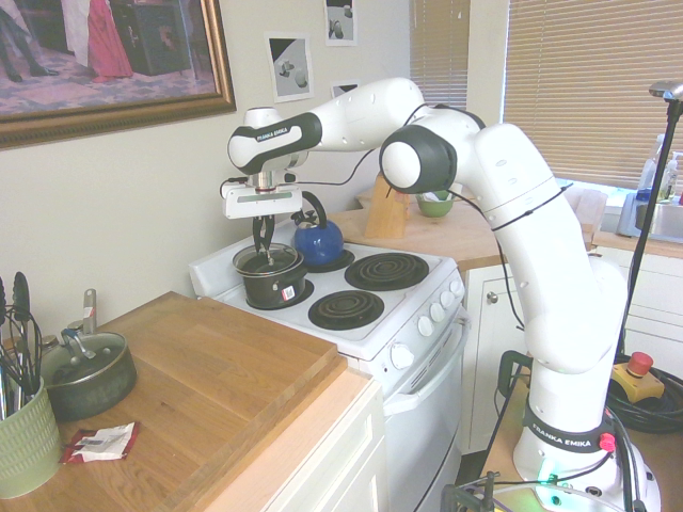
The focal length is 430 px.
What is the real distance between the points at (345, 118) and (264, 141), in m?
0.178
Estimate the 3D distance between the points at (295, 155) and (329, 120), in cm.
19.0
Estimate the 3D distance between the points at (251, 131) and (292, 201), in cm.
27.0
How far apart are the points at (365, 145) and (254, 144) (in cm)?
22.8
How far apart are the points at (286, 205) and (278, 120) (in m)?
0.219
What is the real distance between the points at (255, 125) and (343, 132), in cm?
29.3
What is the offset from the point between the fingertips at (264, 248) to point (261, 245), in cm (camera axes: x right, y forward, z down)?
-0.2, -1.7, -0.5
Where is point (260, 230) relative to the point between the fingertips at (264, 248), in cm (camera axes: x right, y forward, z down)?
-0.2, -3.3, -4.2
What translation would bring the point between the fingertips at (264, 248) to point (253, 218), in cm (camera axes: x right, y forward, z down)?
-1.7, -5.4, -7.3
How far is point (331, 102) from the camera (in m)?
0.757
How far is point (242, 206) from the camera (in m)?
1.026
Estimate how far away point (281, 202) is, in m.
1.069
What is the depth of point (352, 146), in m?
0.769
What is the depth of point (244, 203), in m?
1.025
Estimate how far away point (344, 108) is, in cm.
73.6
